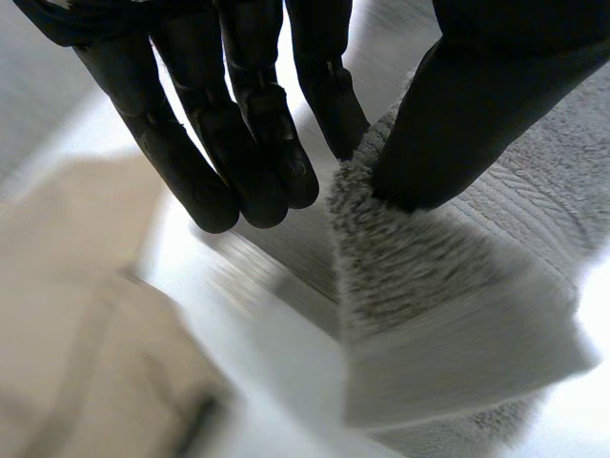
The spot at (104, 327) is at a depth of 24 centimetres.
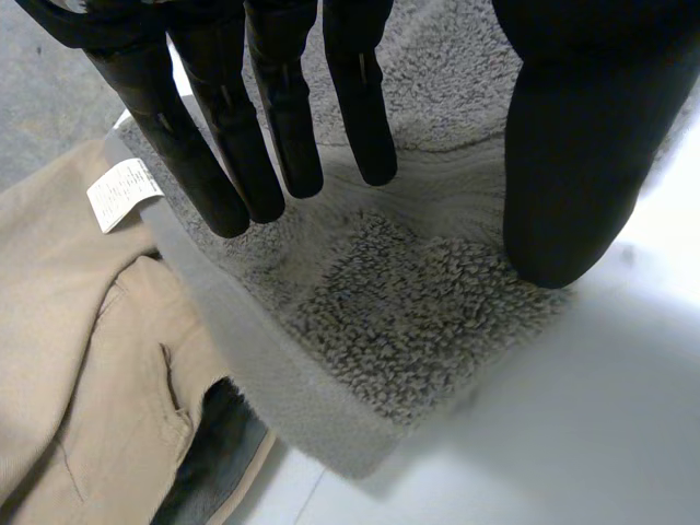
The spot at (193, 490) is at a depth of 14 centimetres.
